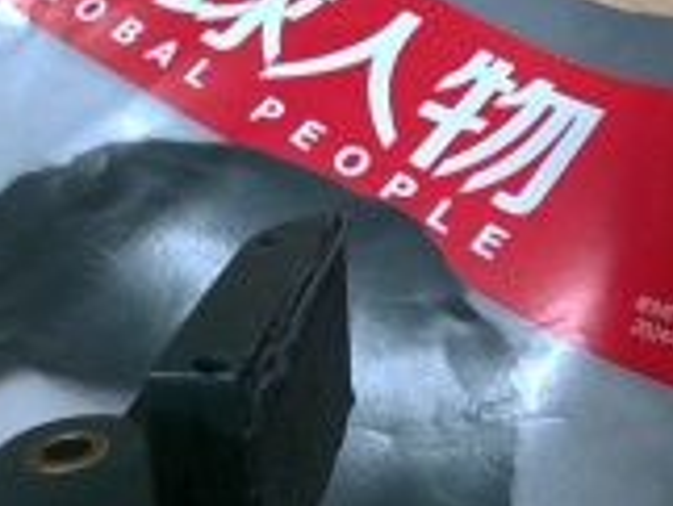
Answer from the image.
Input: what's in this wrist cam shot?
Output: A dark, blocky gripper-like part sits in front of a glossy printed cover with a red band, white lettering and a large dark shape.
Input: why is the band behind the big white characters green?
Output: It isn't green, the band is red.
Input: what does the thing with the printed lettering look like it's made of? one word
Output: Paper
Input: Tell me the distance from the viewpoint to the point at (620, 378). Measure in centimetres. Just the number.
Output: 14.0
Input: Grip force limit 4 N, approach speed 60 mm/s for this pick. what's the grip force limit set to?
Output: 4 N
